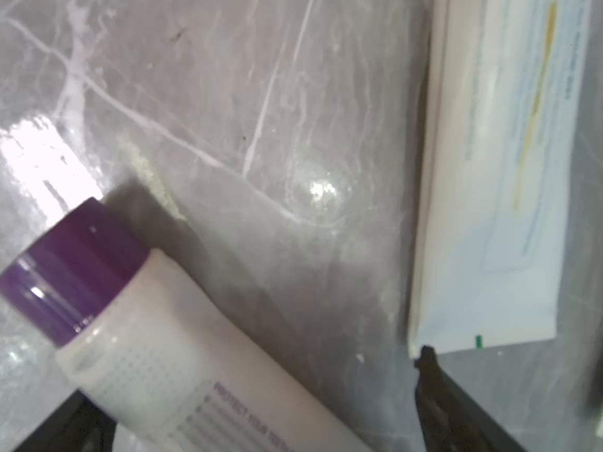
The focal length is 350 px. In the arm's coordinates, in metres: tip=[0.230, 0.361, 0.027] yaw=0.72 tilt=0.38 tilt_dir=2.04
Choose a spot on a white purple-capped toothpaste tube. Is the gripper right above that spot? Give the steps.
White purple-capped toothpaste tube: pixel (152, 351)
Spot straight below the gripper: (270, 382)
Offset right in the image ≈ -0.027 m
Offset up in the image ≈ 0.019 m
Image right, in the arm's axes = (cos(yaw), sin(yaw)) = (cos(0.72), sin(0.72)) = (0.752, 0.659)
Image up, in the arm's axes = (-sin(yaw), cos(yaw)) = (-0.659, 0.752)
Move = offset right × image right + offset up × image up = -0.027 × (0.752, 0.659) + 0.019 × (-0.659, 0.752) = (-0.033, -0.004) m
Goal = tip + move = (0.230, 0.361) + (-0.033, -0.004) = (0.197, 0.357) m
Distance to move = √((-0.033)² + (-0.004)²) = 0.033 m
Lined up (within 0.02 m)? 0.033 ≥ 0.02, so no
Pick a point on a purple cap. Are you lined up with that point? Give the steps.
Purple cap: pixel (65, 279)
Spot straight below the gripper: (270, 382)
Offset right in the image ≈ -0.045 m
Offset up in the image ≈ 0.034 m
Image right, in the arm's axes = (cos(yaw), sin(yaw)) = (cos(0.72), sin(0.72)) = (0.752, 0.659)
Image up, in the arm's axes = (-sin(yaw), cos(yaw)) = (-0.659, 0.752)
Move = offset right × image right + offset up × image up = -0.045 × (0.752, 0.659) + 0.034 × (-0.659, 0.752) = (-0.056, -0.004) m
Goal = tip + move = (0.230, 0.361) + (-0.056, -0.004) = (0.174, 0.357) m
Distance to move = √((-0.056)² + (-0.004)²) = 0.056 m
Lined up (within 0.02 m)? 0.056 ≥ 0.02, so no
